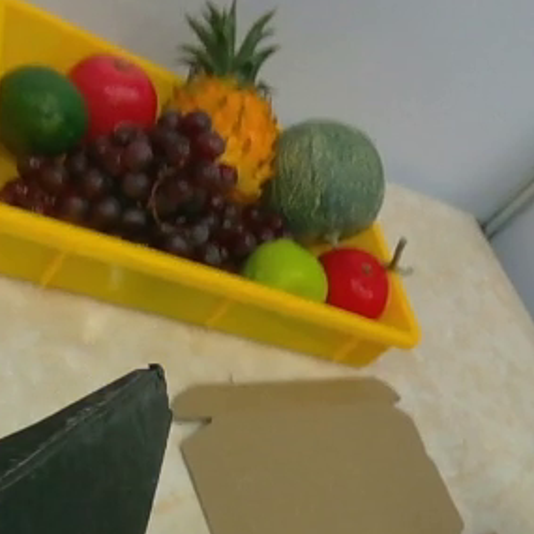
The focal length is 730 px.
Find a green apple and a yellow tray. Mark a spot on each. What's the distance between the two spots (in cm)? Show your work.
Green apple: at (283, 265), depth ≈ 57.1 cm
Yellow tray: at (17, 242), depth ≈ 44.4 cm
Difference in the image plane ≈ 14.8 cm
Depth difference = 57.1 - 44.4 = 12.7 cm
Straight-line distance = sqrt(difference in the image plane^2 + depth difference^2) = sqrt(14.8^2 + 12.7^2) = 19.5 cm
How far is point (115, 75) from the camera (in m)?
0.570
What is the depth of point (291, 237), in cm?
65.9
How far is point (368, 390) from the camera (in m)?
0.650
